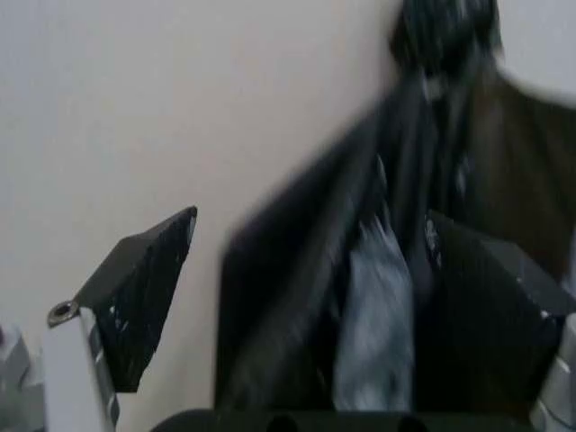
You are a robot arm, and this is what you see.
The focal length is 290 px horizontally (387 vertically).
Find the depth of the spot at (x=125, y=139). Tell me briefly. -> Looks like 187 mm.
I want to know how far the spot at (x=197, y=358) is from the camera. Tell me briefly. -> 231 mm or so.
Estimate, in the real 3D scene, the distance from the spot at (x=93, y=116) to the spot at (x=125, y=139). Answer in a sentence. -> I get 20 mm.
How far do you reckon the spot at (x=319, y=221) is from the spot at (x=346, y=159)? Answer in a sentence. -> It's about 39 mm.
How far away from the viewer does the spot at (x=198, y=112) sit? Answer in a sentence. -> It's 197 mm away.
Tell me the distance from the camera to the spot at (x=319, y=221). Tell me briefly. -> Depth: 195 mm.
What distance is the spot at (x=346, y=159) from the camera at? Tell me briefly. -> Close to 202 mm.
